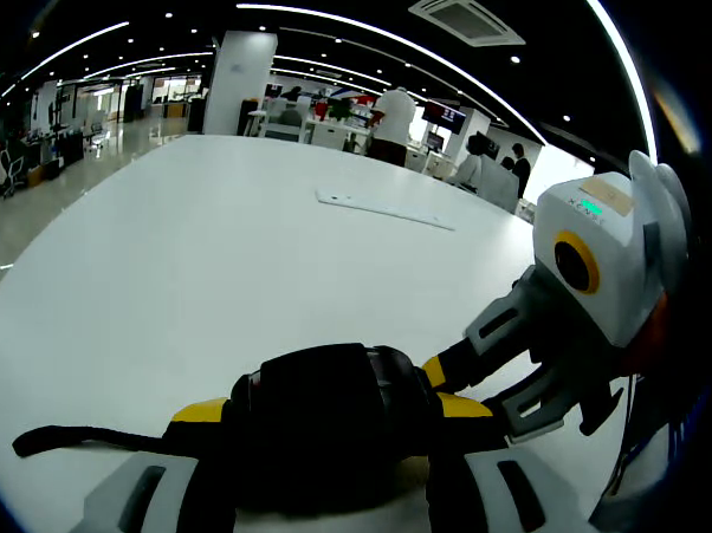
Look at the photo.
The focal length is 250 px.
Of pixel <467, 233> and pixel <160, 394>, the one sitting further away is pixel <467, 233>.
Of pixel <510, 433> and pixel <465, 277>, the one sitting further away is pixel <465, 277>.
Of pixel <142, 277> and pixel <296, 199>, the one sitting further away is pixel <296, 199>.
In the real scene, pixel <160, 394> and pixel <465, 277> are separated by 37.5cm, point to point.
Relative to the camera, pixel <257, 101> sits at a depth of 395.8cm.
Measured in 3D, the distance from pixel <257, 101> to pixel <467, 233> is 521.8cm.
